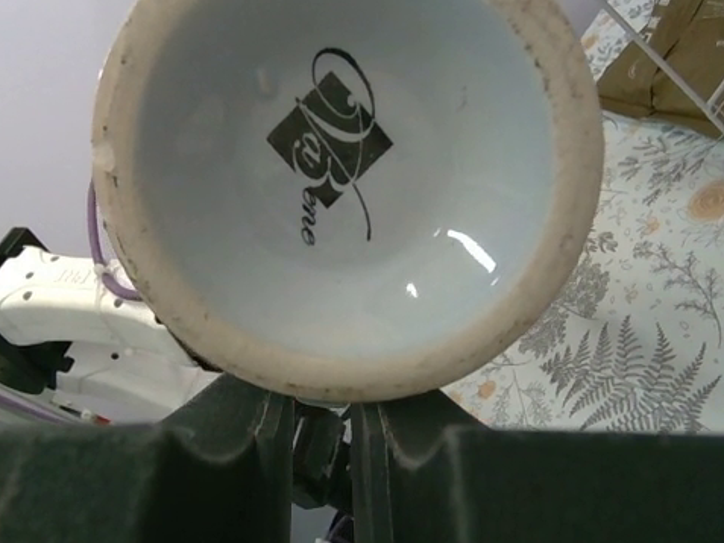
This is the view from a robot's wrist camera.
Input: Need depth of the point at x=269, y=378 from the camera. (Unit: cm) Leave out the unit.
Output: 8.4
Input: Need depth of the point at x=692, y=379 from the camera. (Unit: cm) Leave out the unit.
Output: 40.3
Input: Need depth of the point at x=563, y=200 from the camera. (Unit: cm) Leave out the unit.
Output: 8.1
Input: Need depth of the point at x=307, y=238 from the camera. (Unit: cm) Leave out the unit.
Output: 9.0
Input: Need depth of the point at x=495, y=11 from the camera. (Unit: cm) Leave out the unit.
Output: 7.6
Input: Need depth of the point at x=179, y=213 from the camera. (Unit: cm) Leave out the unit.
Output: 8.0
